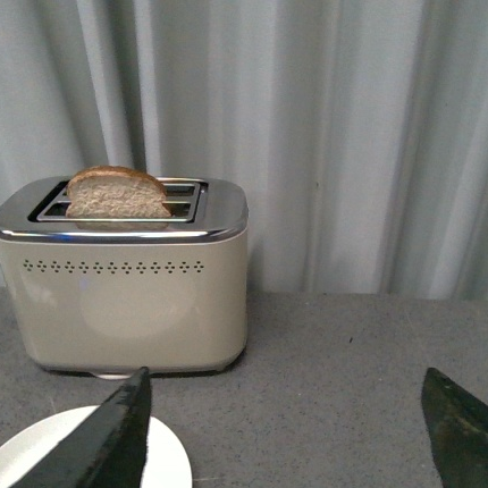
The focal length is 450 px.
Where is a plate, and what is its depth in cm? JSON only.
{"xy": [166, 487], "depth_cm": 38.5}
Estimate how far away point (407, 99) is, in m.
0.528
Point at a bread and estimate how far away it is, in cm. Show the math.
Pixel: (102, 192)
Edges: (67, 192), (165, 192)
Size in pixels = 165 − 67 = 98 px
True size ≈ 9.6 cm
Depth = focal length × true size ÷ size in pixels = 450 × 9.6 ÷ 98 = 44.1 cm
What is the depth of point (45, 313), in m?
0.455
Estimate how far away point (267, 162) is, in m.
0.584
